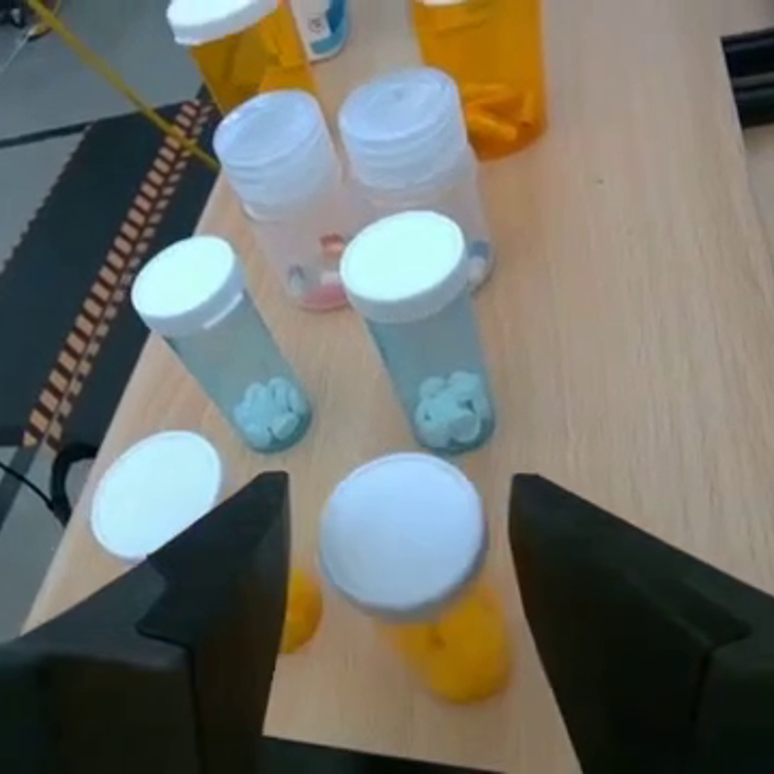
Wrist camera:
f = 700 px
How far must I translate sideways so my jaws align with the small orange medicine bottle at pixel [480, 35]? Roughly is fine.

right 0.03 m

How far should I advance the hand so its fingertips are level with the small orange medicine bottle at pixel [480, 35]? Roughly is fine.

about 0.14 m

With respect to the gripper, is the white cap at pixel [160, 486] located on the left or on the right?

left

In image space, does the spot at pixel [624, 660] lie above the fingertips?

no

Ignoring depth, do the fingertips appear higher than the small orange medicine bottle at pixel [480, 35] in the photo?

no

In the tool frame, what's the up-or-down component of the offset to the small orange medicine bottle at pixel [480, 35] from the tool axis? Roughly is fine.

up 0.09 m

